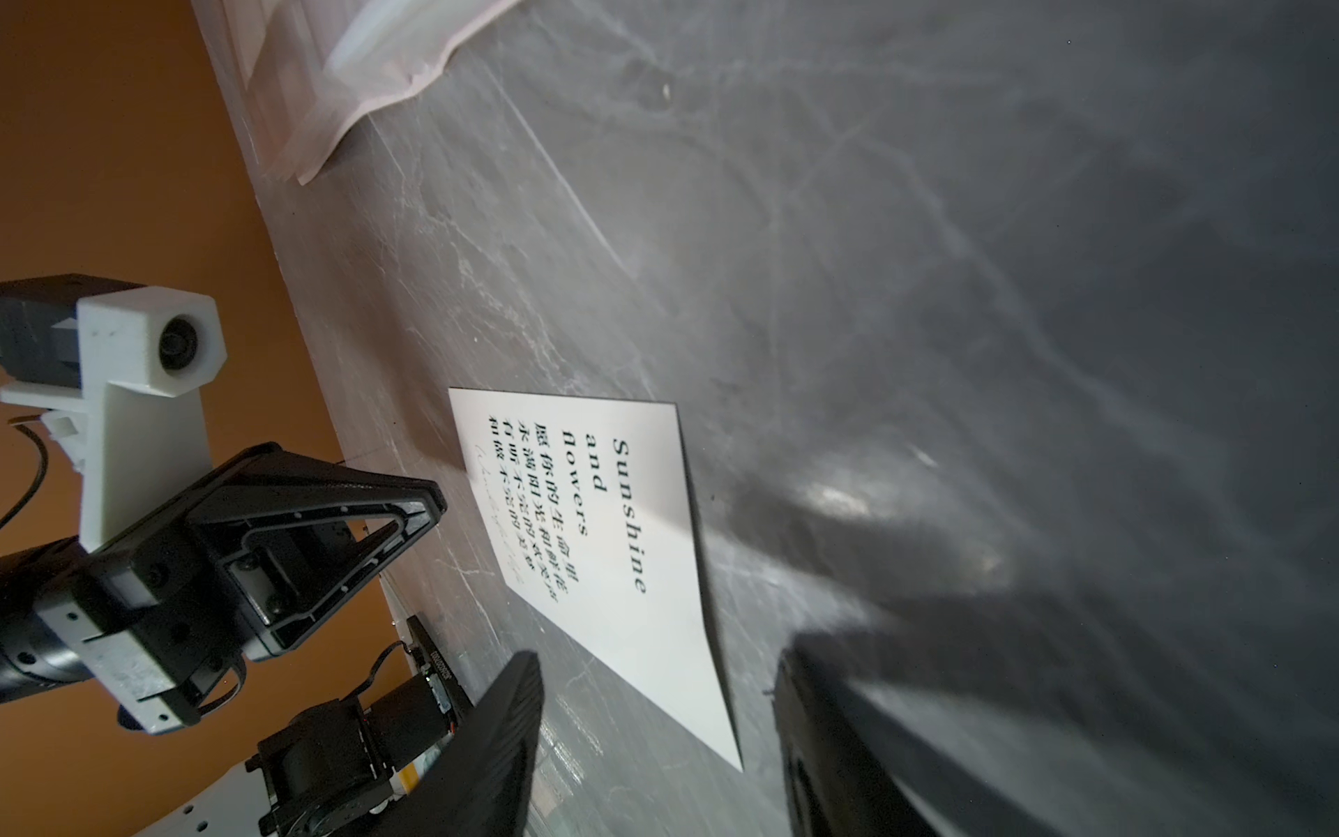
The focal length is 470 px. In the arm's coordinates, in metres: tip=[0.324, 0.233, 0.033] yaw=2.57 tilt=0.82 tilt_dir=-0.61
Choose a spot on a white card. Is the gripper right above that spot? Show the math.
White card: at (574, 466)
Spot straight below the gripper: (727, 615)
Offset right in the picture ≈ -0.059 m
Offset up in the picture ≈ 0.012 m
Picture right, in the arm's axes = (cos(yaw), sin(yaw)) = (cos(2.57), sin(2.57)) = (-0.841, 0.541)
Picture up, in the arm's axes = (-sin(yaw), cos(yaw)) = (-0.541, -0.841)
Move = offset right × picture right + offset up × picture up = -0.059 × (-0.841, 0.541) + 0.012 × (-0.541, -0.841) = (0.043, -0.042) m
Goal = tip + move = (0.324, 0.233) + (0.043, -0.042) = (0.367, 0.191) m
Distance to move = √(0.043² + (-0.042)²) = 0.060 m
Lined up (within 0.02 m)? 0.060 ≥ 0.02, so no
